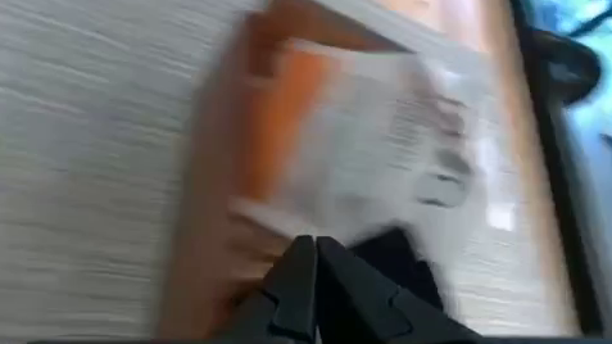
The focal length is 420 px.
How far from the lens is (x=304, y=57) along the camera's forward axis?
6.12 inches

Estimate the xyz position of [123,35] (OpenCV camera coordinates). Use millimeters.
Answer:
(-78, -58, 174)

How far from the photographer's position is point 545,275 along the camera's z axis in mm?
269

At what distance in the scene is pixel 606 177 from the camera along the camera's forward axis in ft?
7.99

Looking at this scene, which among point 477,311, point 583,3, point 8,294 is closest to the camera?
point 8,294

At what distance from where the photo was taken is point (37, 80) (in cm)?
14.7

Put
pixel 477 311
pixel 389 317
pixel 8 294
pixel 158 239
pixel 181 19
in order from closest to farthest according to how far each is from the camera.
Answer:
pixel 389 317
pixel 8 294
pixel 158 239
pixel 181 19
pixel 477 311

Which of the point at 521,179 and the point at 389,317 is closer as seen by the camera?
the point at 389,317

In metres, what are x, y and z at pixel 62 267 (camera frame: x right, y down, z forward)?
(-0.079, 0.031, 0.128)

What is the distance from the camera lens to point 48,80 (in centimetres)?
15.0

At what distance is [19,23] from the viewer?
0.499 ft

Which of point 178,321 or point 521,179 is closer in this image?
point 178,321

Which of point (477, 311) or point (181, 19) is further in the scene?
point (477, 311)

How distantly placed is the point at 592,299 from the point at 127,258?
10.79 inches

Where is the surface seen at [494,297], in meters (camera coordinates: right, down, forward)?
(0.105, 0.070, 0.236)

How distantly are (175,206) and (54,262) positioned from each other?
45 millimetres

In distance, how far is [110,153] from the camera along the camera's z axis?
5.97 inches

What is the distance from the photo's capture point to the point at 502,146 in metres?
0.30

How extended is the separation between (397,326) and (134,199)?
0.12 metres

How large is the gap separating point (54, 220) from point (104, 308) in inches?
1.33

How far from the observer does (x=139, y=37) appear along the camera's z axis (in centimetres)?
17.8

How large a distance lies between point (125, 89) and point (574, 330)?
0.29 meters
